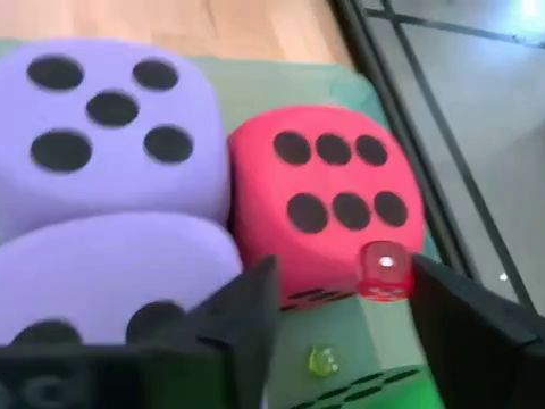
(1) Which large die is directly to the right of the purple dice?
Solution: The large red die
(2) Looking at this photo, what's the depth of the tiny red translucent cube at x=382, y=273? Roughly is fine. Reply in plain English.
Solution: Depth: 10 cm.
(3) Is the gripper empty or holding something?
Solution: The gripper has a small translucent red die at its fingertip.
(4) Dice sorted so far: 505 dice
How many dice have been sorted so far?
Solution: 505 dice
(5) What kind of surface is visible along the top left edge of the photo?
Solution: Light wood
